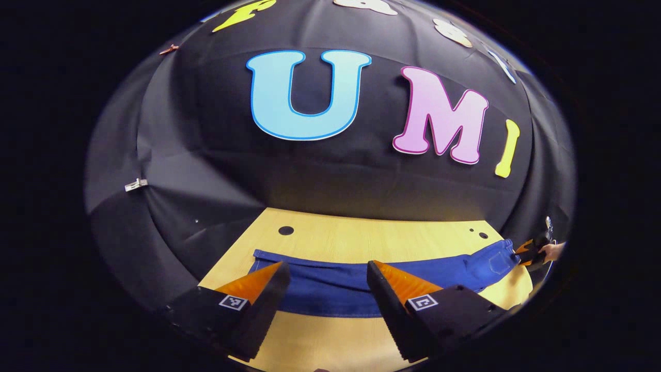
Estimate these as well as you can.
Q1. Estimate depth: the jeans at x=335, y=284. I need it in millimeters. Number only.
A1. 339

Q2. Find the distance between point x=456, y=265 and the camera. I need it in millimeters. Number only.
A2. 367

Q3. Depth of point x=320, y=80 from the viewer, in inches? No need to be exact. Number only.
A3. 13

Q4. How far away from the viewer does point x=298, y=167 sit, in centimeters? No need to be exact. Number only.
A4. 50

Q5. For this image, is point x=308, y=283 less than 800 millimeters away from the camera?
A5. yes

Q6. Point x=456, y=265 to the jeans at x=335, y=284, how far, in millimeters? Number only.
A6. 403

